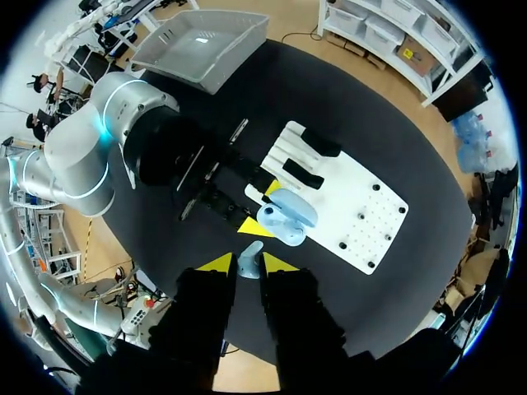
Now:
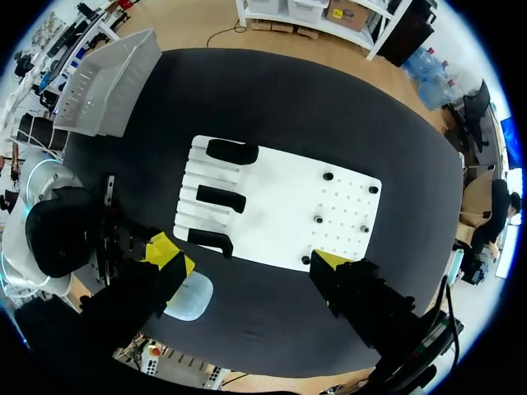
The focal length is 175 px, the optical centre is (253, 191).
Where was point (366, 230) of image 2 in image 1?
[389, 239]
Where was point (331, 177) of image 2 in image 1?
[378, 189]
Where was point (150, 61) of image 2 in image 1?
[256, 42]
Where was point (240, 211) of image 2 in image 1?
[316, 188]
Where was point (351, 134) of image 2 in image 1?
[398, 163]
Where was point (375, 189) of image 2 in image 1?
[403, 210]
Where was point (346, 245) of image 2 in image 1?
[372, 245]
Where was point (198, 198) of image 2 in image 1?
[284, 168]
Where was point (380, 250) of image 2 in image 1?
[393, 260]
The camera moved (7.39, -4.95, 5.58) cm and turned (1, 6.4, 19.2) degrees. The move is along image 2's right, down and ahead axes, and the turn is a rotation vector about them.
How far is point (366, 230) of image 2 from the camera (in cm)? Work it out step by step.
Same point in image 1: (389, 239)
Lens distortion: too large to triangulate
Depth by eye ≈ 21.2 cm
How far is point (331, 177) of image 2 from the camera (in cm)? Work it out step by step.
Same point in image 1: (378, 189)
Lens distortion: too large to triangulate
Depth by eye ≈ 21.8 cm
